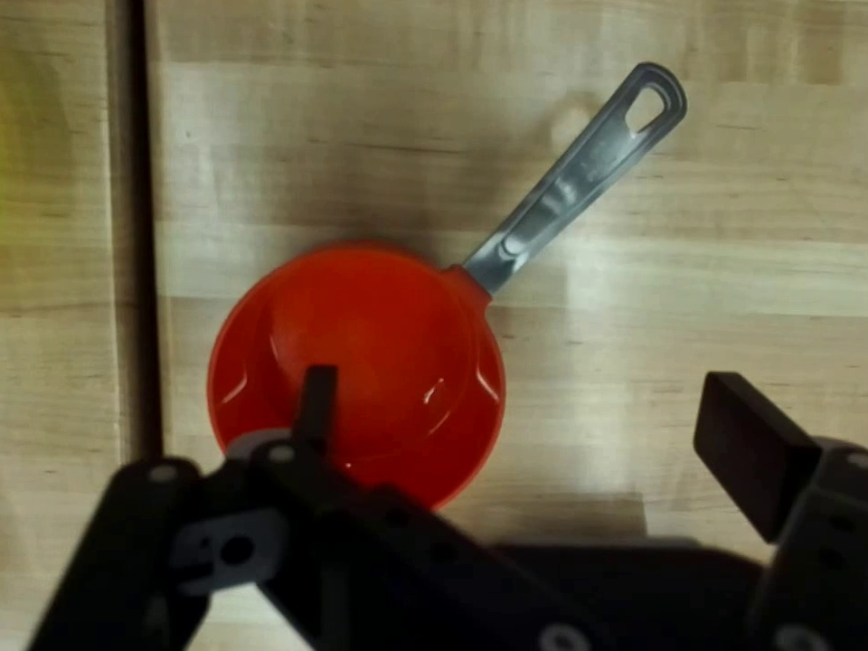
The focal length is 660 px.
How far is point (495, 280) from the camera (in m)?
0.21
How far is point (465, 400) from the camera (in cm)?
22.3
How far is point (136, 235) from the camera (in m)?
0.24
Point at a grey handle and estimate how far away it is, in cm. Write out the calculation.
Pixel: (607, 147)
Edges: (473, 278), (675, 77)
Size in the image = sqrt((675 - 473)^2 + (278 - 77)^2) = 285 px
Real size ≈ 8.0 cm
Distance = focal length * real size / size in the image = 660 * 8.0 / 285 = 18.5 cm
